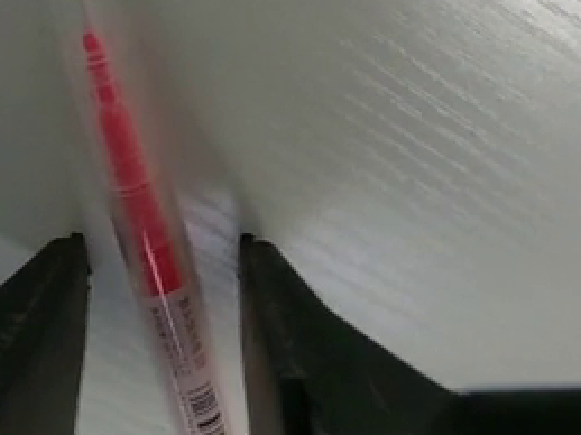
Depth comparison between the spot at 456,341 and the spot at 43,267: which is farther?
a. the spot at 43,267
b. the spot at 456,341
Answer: b
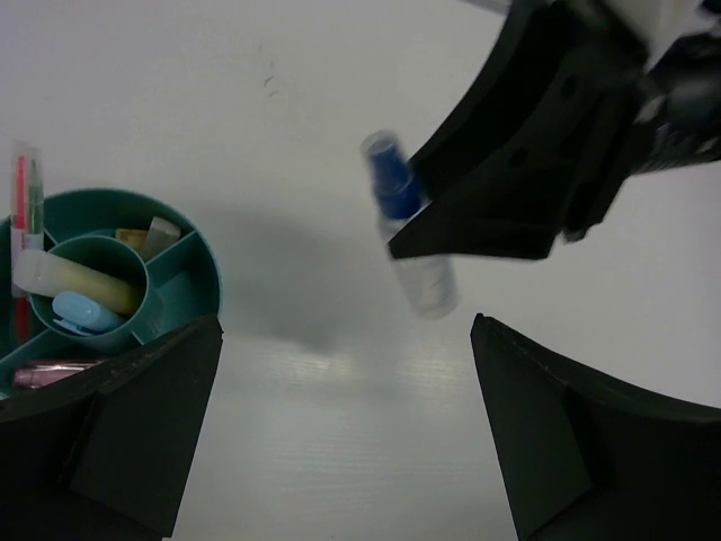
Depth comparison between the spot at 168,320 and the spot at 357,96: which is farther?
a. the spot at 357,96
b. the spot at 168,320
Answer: a
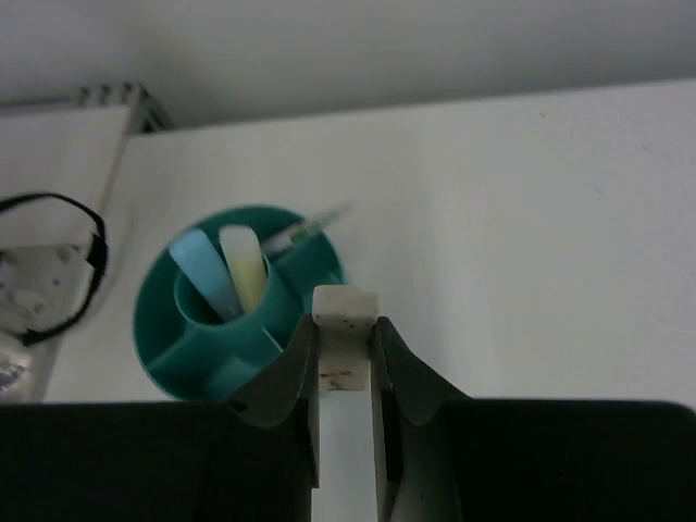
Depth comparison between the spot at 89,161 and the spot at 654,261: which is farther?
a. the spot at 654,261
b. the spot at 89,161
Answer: b
